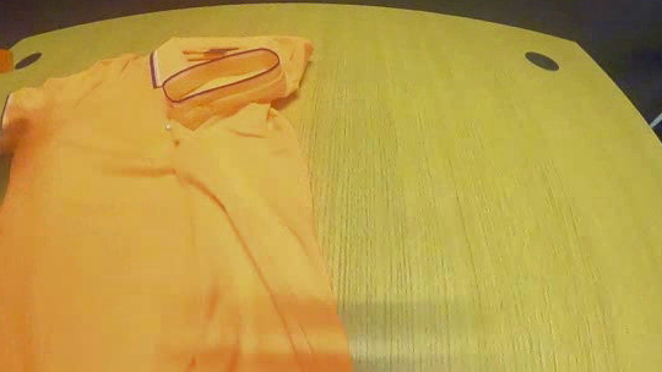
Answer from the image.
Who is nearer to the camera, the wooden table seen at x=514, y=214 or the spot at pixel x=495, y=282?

The spot at pixel x=495, y=282.

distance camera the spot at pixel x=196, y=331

Approximately 21.9 centimetres.

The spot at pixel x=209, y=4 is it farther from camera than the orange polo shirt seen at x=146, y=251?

Yes.

